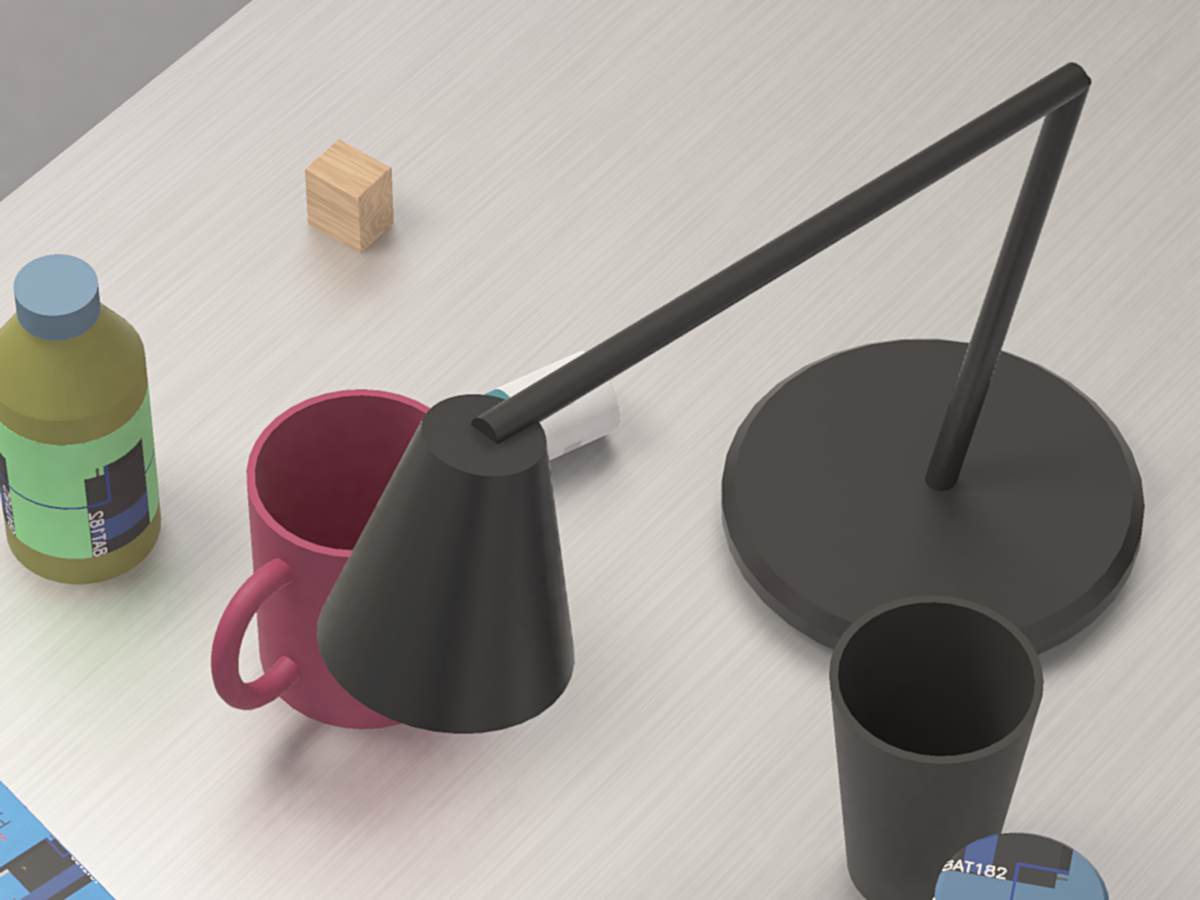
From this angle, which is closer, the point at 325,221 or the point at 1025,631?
the point at 1025,631

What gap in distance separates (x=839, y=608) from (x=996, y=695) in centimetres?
11.0

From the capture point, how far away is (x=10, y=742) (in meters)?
1.69

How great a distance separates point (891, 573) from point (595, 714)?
12.2 cm

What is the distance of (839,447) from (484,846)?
218mm

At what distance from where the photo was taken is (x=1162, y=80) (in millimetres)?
1922

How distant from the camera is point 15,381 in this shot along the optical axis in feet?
5.49

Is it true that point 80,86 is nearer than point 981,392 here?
No

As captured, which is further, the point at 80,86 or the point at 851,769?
the point at 80,86

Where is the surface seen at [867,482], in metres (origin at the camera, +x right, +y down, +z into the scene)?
(0.100, 0.012, 1.753)

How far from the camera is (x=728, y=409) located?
1800 mm

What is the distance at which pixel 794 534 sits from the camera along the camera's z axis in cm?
173.6

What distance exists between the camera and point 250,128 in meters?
1.90

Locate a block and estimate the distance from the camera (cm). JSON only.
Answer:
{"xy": [349, 196], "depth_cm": 183.2}

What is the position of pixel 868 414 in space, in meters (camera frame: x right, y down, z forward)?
(0.102, -0.013, 1.775)

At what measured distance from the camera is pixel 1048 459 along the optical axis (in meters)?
1.76

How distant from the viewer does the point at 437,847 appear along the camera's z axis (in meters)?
1.66

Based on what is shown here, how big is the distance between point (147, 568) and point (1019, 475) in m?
0.33
